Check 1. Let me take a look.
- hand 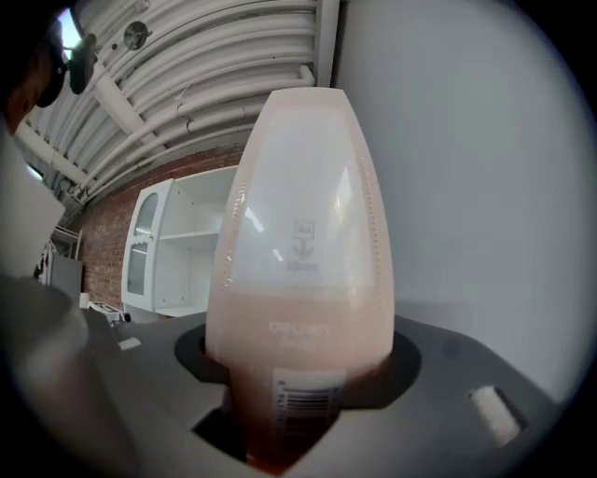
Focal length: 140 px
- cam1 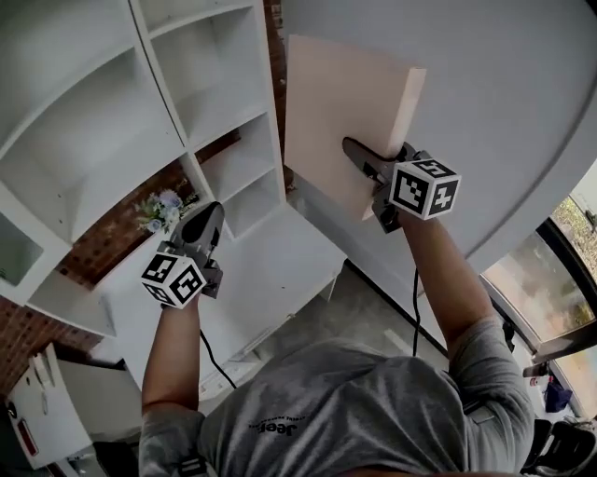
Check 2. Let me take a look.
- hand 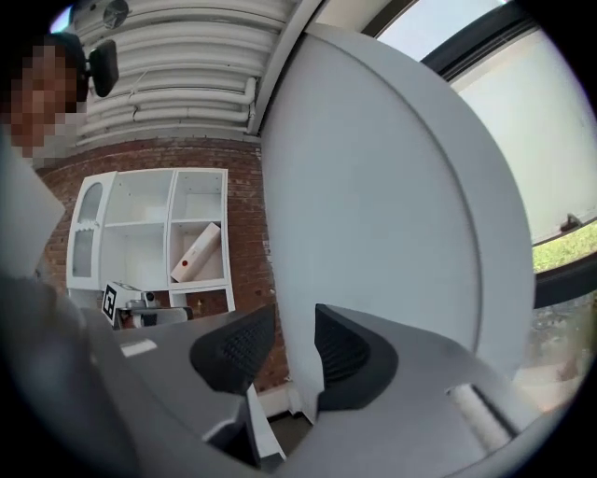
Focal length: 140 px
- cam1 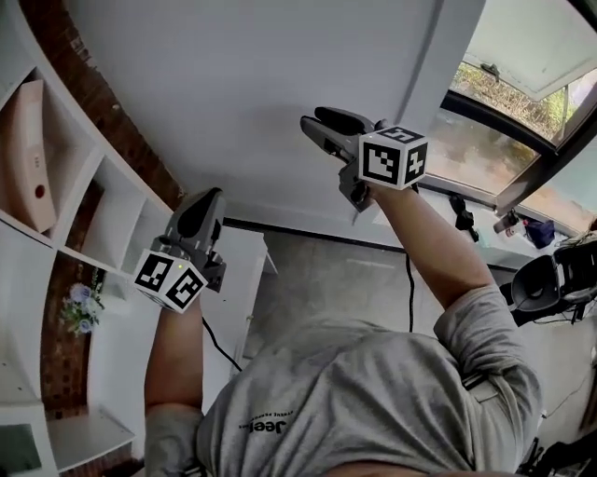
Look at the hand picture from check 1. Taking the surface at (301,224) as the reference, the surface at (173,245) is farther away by nineteen inches.
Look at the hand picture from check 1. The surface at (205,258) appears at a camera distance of twenty-seven inches.
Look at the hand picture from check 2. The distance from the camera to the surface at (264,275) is thirty-nine inches.
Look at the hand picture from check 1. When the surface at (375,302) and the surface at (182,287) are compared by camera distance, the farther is the surface at (182,287).
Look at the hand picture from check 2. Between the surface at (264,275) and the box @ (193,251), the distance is twenty-one inches.
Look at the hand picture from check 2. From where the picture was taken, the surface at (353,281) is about sixteen inches away.
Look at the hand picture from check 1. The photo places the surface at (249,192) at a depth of three inches.
